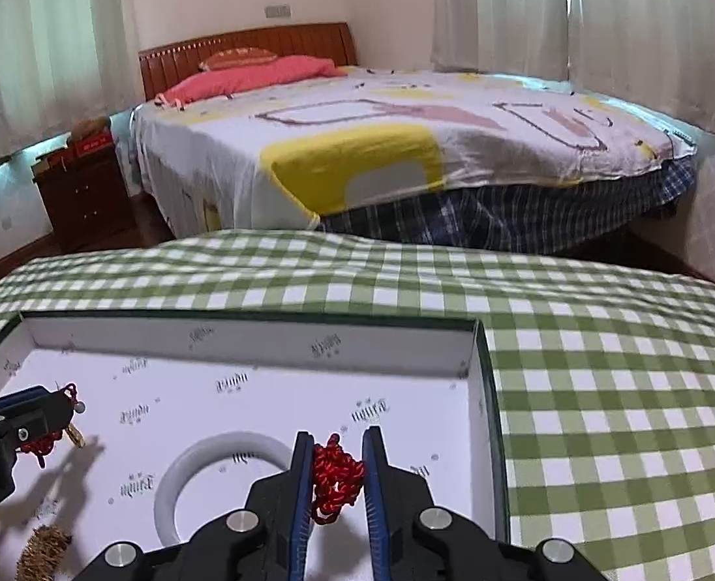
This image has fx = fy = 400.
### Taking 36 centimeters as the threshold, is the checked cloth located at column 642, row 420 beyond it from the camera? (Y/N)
N

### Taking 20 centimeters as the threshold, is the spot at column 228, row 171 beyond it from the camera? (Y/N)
Y

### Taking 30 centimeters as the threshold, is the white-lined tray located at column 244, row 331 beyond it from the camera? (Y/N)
N

